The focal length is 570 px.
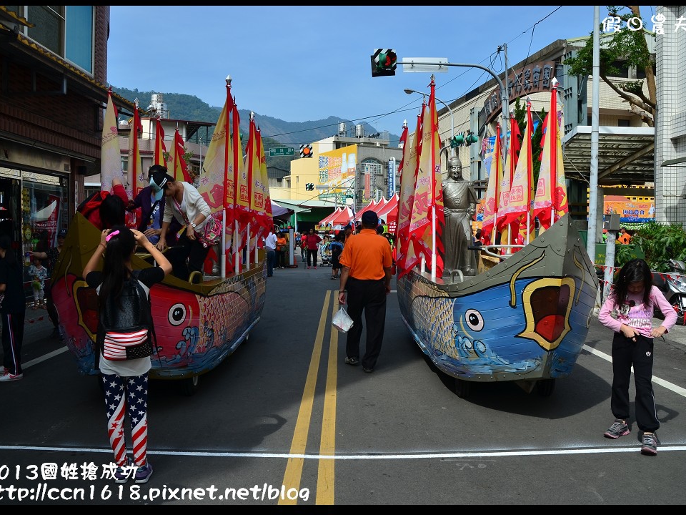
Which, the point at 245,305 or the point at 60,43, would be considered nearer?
the point at 245,305

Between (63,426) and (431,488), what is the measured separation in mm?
3321

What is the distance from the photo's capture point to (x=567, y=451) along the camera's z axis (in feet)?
15.0

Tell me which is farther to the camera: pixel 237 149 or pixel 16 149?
pixel 16 149

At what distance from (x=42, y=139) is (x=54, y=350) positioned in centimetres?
596

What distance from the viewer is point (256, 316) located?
8703 millimetres

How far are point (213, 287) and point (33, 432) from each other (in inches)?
79.6

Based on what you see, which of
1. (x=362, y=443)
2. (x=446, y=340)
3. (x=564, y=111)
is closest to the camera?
(x=362, y=443)

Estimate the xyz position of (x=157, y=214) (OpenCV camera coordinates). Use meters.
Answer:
(-2.18, -0.50, 6.71)

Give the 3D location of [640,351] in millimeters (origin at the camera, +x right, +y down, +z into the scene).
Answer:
(2473, 781, 4770)

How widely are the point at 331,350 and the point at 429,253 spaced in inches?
82.3

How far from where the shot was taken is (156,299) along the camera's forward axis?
4974 millimetres

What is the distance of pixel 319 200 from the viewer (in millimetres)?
62141

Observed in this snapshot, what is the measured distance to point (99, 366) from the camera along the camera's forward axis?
3892 millimetres

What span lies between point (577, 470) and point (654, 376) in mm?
3587

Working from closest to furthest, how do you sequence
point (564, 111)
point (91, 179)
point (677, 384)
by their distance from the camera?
point (677, 384) → point (564, 111) → point (91, 179)

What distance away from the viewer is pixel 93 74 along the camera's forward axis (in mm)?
14242

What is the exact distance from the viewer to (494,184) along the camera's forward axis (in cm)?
1172

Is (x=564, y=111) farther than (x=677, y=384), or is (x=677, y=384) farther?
(x=564, y=111)

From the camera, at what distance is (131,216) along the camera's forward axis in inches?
304

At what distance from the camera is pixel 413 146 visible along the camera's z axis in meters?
8.79

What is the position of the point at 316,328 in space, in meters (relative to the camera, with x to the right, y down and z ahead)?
(-0.48, 1.27, 10.19)

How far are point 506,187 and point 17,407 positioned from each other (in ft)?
26.9
